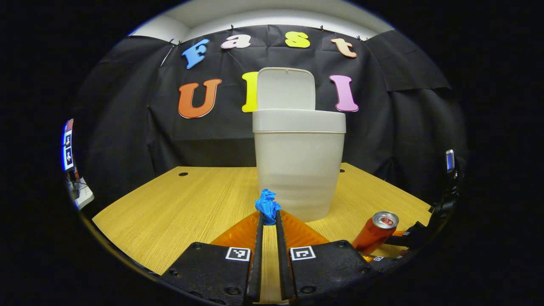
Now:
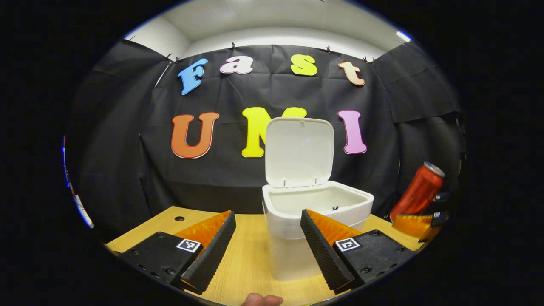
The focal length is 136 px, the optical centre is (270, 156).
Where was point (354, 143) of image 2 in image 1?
[346, 102]
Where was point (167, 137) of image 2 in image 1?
[174, 103]
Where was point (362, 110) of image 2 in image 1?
[353, 77]
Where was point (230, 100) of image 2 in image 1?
[231, 68]
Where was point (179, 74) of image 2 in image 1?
[183, 53]
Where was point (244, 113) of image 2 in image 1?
[243, 76]
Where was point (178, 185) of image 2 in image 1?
[184, 143]
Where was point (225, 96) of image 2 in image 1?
[226, 66]
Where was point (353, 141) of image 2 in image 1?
[344, 100]
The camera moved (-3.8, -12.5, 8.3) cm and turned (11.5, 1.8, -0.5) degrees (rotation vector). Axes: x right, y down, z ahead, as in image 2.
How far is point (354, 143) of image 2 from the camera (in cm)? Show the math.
In image 1: (346, 102)
Lens distortion: too large to triangulate
Estimated depth ≈ 65.0 cm
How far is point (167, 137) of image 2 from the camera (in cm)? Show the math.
In image 1: (174, 103)
Lens distortion: too large to triangulate
Estimated depth ≈ 59.0 cm
